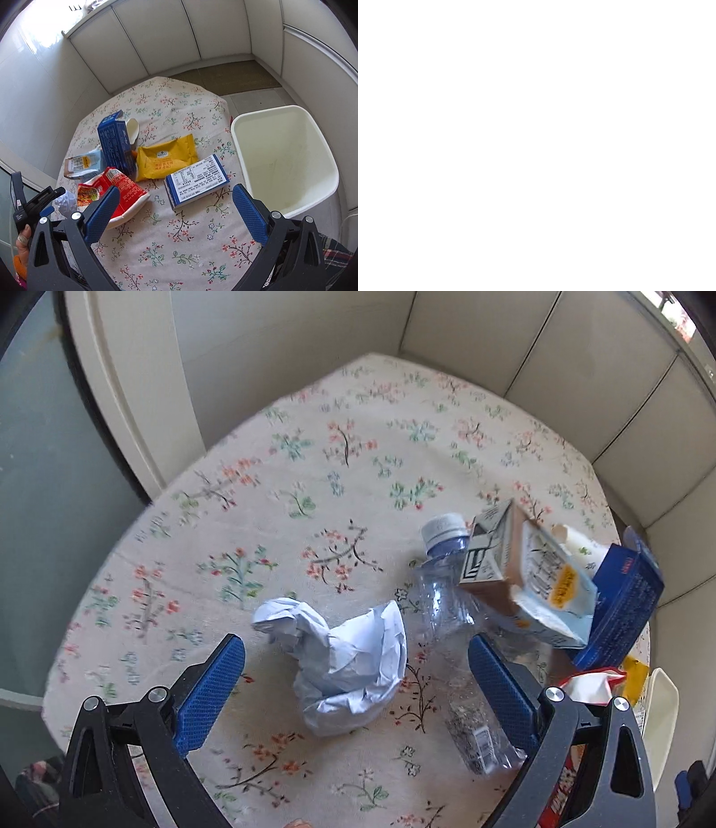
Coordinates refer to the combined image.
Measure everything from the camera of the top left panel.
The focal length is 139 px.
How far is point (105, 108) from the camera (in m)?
0.463
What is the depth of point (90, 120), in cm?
47.9
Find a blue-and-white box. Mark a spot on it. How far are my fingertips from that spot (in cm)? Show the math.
Where the fingertips would meet: pixel (177, 186), depth ~ 12.9 cm
Blue-and-white box: pixel (197, 181), depth ~ 21.2 cm
Ahead = object depth - fingertip depth = 21.2 - 12.9 = 8.3 cm
Right of the fingertips ~ 3.2 cm
Down from the fingertips ~ 1.6 cm
Total distance = sqrt(ahead**2 + right**2 + down**2) = sqrt(8.3**2 + 3.2**2 + 1.6**2) = 9.0 cm
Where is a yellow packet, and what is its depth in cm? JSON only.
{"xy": [165, 156], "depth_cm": 26.6}
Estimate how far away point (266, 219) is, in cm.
6.0
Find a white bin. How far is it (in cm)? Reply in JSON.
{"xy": [284, 161], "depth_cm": 35.9}
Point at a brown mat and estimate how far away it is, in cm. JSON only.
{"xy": [230, 76], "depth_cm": 75.3}
